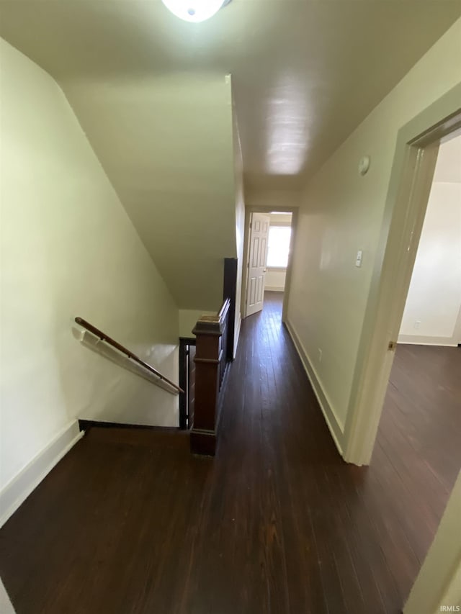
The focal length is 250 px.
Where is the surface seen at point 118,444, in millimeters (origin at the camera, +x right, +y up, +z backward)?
(-776, -953, -1740)

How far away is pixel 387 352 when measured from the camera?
1.48m

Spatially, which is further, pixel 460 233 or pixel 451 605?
pixel 460 233

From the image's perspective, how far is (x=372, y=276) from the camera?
1.50 metres

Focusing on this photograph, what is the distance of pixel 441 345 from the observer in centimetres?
389

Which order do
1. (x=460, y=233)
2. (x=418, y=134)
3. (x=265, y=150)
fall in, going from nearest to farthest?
(x=418, y=134)
(x=265, y=150)
(x=460, y=233)

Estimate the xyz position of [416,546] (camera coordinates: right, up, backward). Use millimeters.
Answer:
(939, -1209, -1267)

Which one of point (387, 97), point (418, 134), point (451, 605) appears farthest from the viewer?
point (387, 97)

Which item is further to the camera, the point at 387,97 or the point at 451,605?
the point at 387,97

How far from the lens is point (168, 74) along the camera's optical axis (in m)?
1.30

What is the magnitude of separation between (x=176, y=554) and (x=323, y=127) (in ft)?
8.94

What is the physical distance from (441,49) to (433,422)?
2564 millimetres

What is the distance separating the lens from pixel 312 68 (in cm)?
120

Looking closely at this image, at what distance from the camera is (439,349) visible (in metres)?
3.78

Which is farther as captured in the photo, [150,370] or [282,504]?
[150,370]

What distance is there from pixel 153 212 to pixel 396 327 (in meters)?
2.07

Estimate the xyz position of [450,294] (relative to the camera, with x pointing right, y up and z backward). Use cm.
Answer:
(328, 18, -374)

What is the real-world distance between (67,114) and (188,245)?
4.42 feet

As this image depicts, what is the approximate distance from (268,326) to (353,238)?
2.77 metres

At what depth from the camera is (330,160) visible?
2.50 m

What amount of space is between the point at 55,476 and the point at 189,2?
91.6 inches

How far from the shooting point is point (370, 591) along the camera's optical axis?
109cm

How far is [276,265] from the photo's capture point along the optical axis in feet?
25.5
